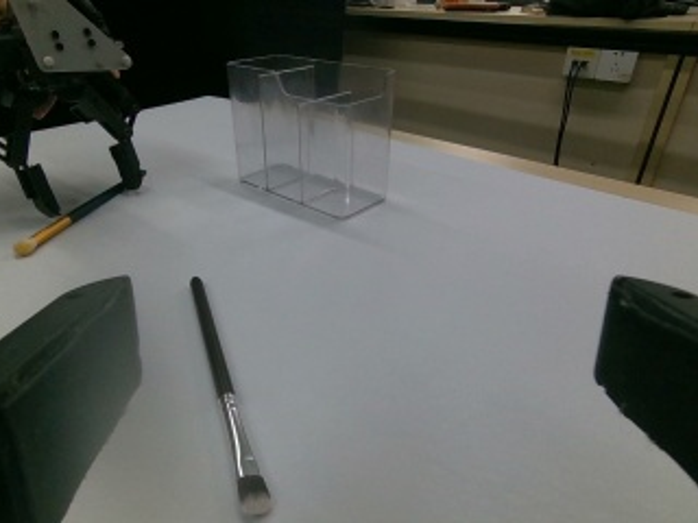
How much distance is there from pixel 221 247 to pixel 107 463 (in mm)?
168

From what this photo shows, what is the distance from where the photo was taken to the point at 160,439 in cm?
18.6

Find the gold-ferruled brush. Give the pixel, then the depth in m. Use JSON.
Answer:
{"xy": [68, 221], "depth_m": 0.338}

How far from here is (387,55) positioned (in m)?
1.717

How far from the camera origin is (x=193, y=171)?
443 millimetres

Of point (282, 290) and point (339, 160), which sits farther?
point (339, 160)

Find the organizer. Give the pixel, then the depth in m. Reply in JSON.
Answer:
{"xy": [313, 131], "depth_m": 0.335}

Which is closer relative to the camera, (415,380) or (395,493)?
(395,493)

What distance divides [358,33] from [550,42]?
2.259ft

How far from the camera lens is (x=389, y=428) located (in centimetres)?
19.3

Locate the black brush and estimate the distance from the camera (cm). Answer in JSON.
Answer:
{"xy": [221, 386], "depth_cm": 20.4}

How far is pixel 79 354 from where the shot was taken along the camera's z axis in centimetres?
6.5

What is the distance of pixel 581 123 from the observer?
56.45 inches

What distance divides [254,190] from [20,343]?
35.1cm

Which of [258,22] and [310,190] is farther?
[258,22]

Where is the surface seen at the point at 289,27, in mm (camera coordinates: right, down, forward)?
(-143, -556, 1112)

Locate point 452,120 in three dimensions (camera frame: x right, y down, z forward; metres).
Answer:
(0.358, -0.490, 1.670)

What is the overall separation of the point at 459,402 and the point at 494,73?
152.1cm

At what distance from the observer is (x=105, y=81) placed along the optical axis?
0.351 m

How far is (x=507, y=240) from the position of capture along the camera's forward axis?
33.2 cm
